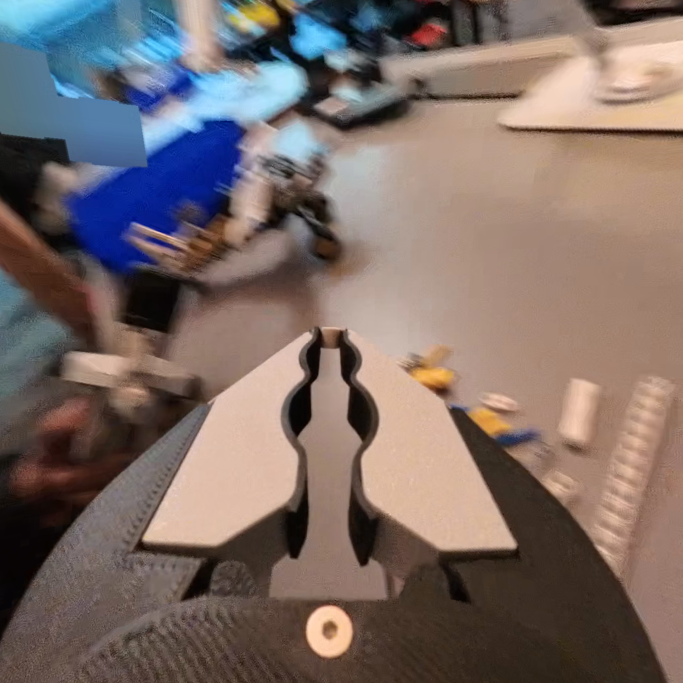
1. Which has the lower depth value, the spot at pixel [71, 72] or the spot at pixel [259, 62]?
The spot at pixel [259, 62]
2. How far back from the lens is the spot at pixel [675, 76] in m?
Around 0.37 metres
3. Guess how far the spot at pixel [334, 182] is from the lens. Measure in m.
Around 0.54 metres
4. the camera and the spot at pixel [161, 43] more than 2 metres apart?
Yes
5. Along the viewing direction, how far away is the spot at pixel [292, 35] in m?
Around 1.55 metres
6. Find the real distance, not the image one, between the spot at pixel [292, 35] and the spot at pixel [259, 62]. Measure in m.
Around 2.87 metres
